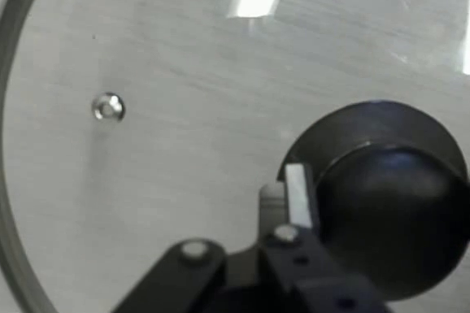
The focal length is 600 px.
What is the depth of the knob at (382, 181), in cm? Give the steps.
Physical size: about 5.6 cm
Opposite edges: (347, 106), (433, 287)
Apparent size = sqrt((433 - 347)^2 + (287 - 106)^2) = 200 px
Distance = focal length * physical size / apparent size = 600 * 5.6 / 200 = 16.8 cm
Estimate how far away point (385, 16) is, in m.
0.313
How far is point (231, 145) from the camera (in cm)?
33.4
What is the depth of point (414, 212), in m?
0.155
